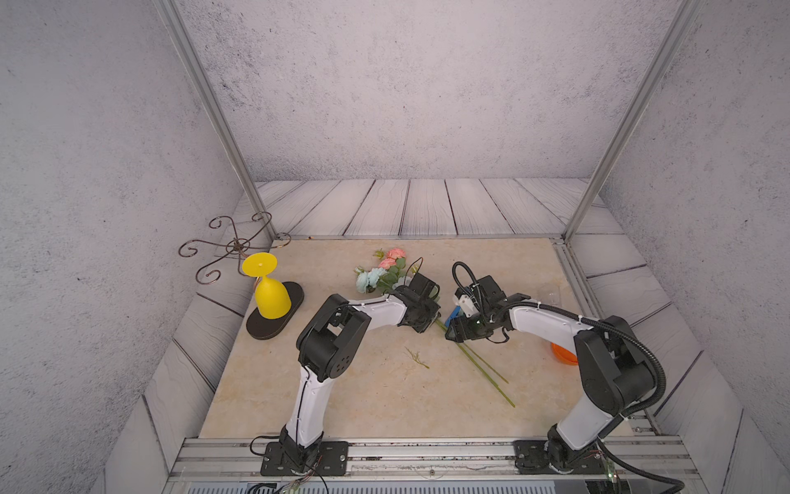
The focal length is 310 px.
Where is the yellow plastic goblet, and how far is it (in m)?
(270, 297), 0.768 m
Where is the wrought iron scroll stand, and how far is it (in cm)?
(235, 245), 76.7 cm
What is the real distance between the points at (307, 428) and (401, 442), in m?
0.277
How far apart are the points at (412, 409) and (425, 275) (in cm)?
45.7
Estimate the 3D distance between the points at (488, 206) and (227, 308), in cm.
95.4
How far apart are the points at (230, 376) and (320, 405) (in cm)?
43.1
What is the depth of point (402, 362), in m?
0.910
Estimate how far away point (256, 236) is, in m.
0.809
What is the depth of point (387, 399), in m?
0.845
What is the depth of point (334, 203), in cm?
115.5
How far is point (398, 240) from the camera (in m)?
1.262
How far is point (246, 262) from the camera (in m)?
0.723
